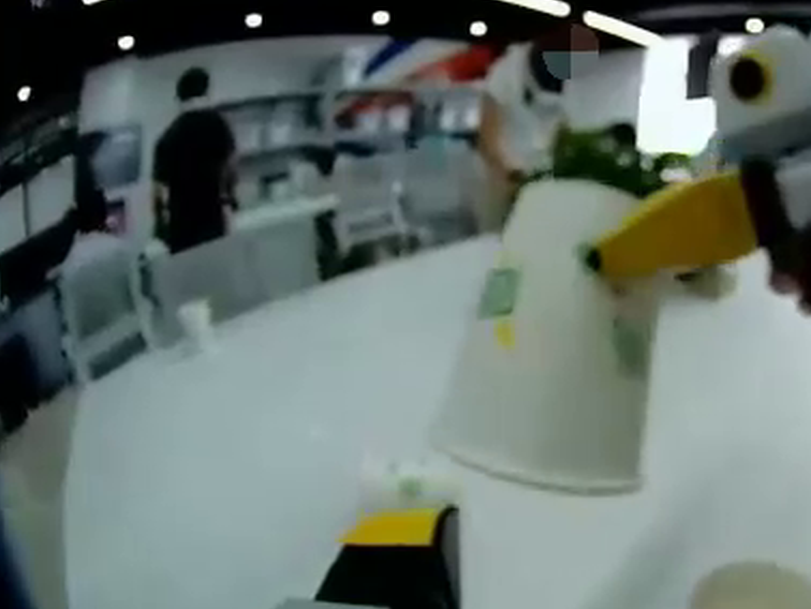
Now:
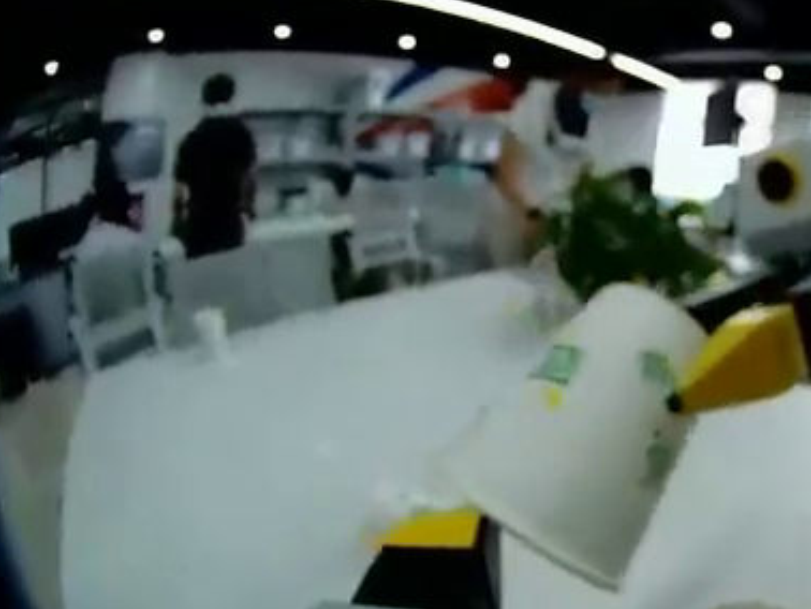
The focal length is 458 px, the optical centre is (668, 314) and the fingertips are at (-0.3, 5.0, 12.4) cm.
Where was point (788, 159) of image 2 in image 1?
[759, 58]
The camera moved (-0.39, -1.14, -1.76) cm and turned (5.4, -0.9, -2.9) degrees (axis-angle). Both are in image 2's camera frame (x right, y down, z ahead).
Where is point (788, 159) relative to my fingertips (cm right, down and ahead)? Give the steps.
Match in image 1: (759, 58)
Lens distortion: too large to triangulate
Depth ≈ 21.6 cm
Right of the camera ≈ 6.0 cm
Down from the camera ≈ -7.8 cm
Offset = (right, down, depth) - fingertips = (6.0, -7.8, 21.6) - (-0.3, 5.0, 12.4) = (6.3, -12.8, 9.2) cm
Between the fingers? no
